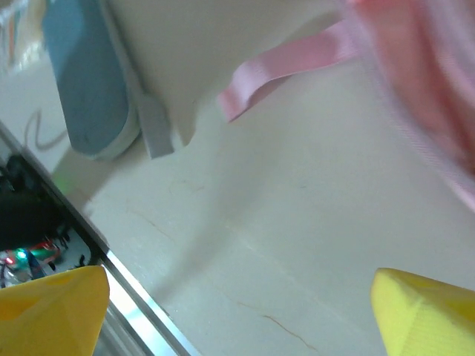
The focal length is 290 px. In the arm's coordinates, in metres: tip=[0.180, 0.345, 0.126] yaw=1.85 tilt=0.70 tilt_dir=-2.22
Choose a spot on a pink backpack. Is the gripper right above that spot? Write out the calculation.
Pink backpack: pixel (416, 44)
Where the gripper would land: (314, 241)
Error right in the picture ≈ 0.057 m
Error up in the picture ≈ 0.098 m
Picture right, in the arm's axes = (cos(yaw), sin(yaw)) = (cos(1.85), sin(1.85)) = (-0.276, 0.961)
Picture up, in the arm's axes = (-sin(yaw), cos(yaw)) = (-0.961, -0.276)
Move = error right × picture right + error up × picture up = 0.057 × (-0.276, 0.961) + 0.098 × (-0.961, -0.276) = (-0.110, 0.028) m
Goal = tip + move = (0.180, 0.345) + (-0.110, 0.028) = (0.070, 0.373) m
Distance to move = √((-0.110)² + 0.028²) = 0.114 m
Lined up (within 0.02 m)? 0.114 ≥ 0.02, so no
